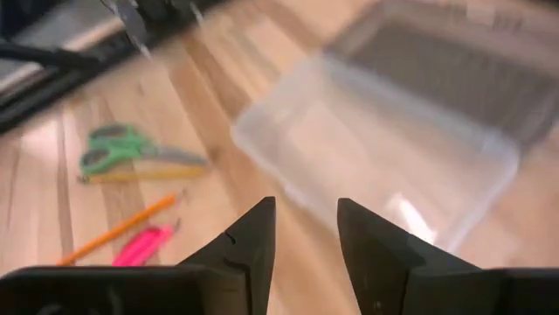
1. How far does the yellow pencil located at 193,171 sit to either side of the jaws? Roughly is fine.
Left by 4 inches
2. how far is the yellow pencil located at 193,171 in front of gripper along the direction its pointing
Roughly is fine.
Approximately 8 inches
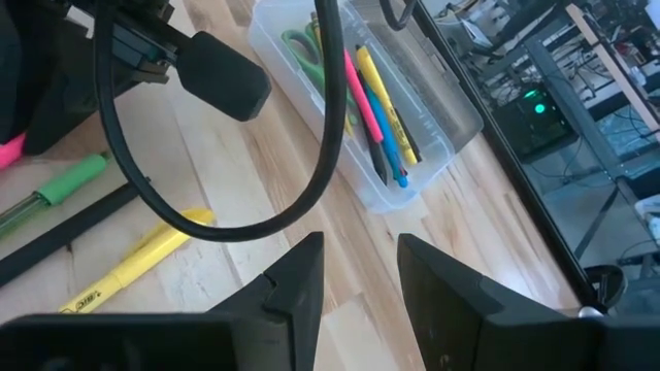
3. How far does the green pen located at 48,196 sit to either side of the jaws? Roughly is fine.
Left by 6 inches
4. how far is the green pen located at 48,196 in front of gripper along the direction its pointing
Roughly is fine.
Approximately 2 inches
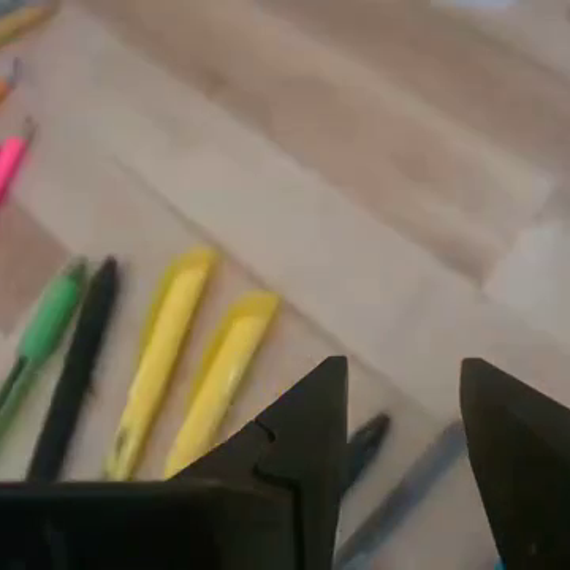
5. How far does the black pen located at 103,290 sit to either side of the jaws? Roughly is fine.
Left by 4 inches
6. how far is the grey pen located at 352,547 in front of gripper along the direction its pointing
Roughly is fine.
Approximately 1 inch
